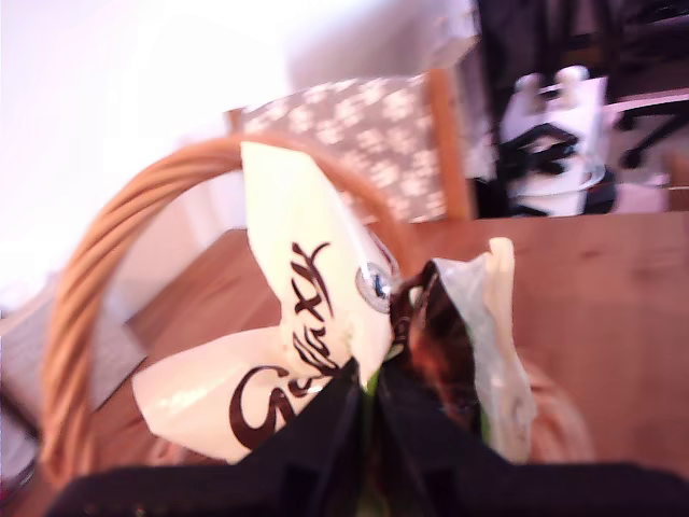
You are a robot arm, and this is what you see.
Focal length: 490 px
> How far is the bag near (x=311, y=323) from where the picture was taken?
It's roughly 13.9 cm from the lens.
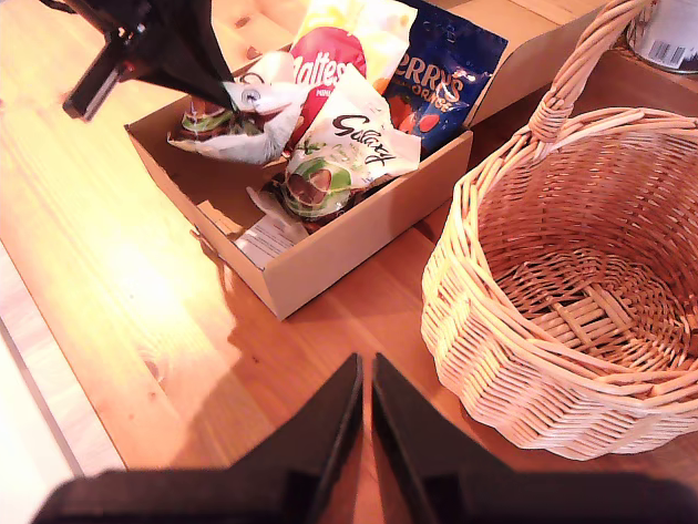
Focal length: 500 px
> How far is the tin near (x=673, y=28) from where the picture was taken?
It's roughly 49.3 cm from the lens.
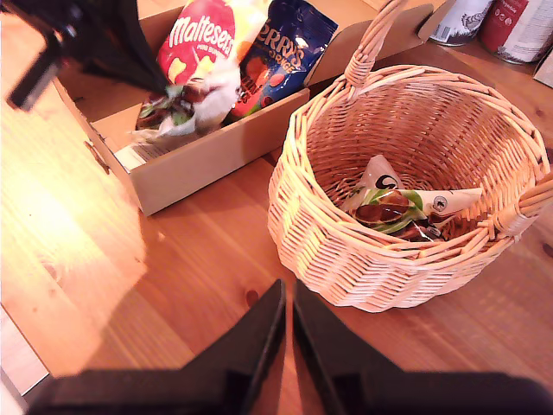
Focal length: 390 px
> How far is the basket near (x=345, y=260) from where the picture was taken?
It's roughly 26.7 cm from the lens.
